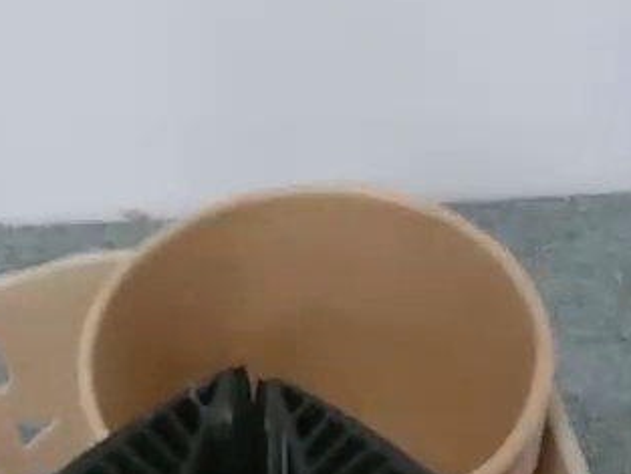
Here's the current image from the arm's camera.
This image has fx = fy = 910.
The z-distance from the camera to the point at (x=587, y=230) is 16.3in.
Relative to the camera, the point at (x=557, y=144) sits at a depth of 18.4in.
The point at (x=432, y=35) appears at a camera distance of 16.9in.
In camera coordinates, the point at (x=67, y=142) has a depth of 17.6in.
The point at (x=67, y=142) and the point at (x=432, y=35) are 7.3in apart.
